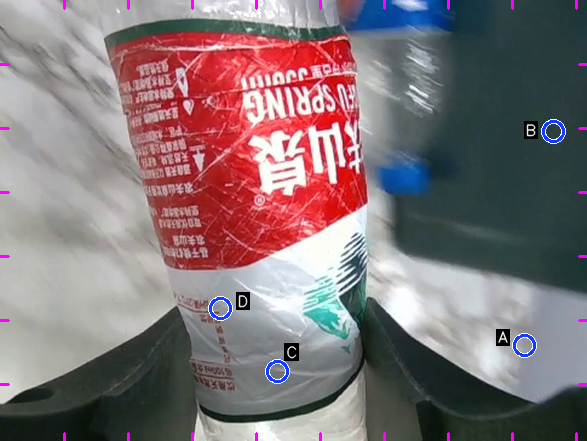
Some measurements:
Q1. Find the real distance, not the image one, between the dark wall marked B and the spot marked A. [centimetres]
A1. Roughly 54 cm

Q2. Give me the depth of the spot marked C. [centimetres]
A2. Roughly 11 cm

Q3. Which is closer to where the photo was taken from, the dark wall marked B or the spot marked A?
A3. The dark wall marked B

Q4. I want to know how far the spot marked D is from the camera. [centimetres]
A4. Roughly 11 cm

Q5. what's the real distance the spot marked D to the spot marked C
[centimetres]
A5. Roughly 2 cm

